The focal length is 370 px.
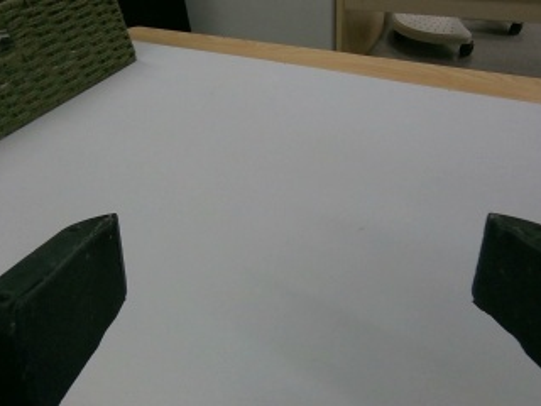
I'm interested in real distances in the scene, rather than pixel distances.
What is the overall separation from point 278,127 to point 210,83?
0.138 metres

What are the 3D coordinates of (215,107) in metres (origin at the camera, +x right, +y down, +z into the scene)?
(-0.061, -0.107, 0.410)

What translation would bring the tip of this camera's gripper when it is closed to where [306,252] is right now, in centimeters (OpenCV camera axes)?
(1.8, 2.8, 14.4)

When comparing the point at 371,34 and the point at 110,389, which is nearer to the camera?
the point at 110,389

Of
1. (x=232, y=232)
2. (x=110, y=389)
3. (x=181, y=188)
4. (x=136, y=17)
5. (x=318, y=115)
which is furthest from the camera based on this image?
(x=136, y=17)

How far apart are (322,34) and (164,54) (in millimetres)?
1105

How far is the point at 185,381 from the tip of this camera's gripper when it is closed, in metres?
0.140

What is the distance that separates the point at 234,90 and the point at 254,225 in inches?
8.60

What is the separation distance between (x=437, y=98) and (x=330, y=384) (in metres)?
0.303

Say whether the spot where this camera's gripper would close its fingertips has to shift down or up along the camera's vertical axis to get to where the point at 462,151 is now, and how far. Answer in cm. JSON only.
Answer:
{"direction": "up", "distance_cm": 5.0}

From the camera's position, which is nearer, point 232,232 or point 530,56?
point 232,232

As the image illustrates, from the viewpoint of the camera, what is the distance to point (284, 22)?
1.507 meters

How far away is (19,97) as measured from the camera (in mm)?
416

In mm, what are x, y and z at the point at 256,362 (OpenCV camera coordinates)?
(-8, 90, 206)

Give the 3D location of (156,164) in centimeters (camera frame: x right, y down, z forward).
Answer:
(-10.8, -3.6, 34.7)

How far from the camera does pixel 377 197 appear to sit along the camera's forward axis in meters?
0.287

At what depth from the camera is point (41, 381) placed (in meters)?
0.062

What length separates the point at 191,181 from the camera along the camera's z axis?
324mm

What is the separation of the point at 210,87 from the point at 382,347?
0.355 metres

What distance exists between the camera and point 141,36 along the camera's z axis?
24.53 inches

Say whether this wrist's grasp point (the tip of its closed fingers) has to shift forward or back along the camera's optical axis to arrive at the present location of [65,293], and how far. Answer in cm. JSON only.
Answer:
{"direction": "back", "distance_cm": 4.5}

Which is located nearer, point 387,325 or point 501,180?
point 387,325

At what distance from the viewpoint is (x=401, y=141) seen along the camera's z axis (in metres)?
0.332

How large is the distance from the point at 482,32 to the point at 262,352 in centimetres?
207.0

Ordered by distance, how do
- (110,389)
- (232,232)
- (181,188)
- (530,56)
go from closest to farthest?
(110,389) < (232,232) < (181,188) < (530,56)

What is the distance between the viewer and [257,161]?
33.4cm

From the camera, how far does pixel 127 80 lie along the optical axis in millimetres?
488
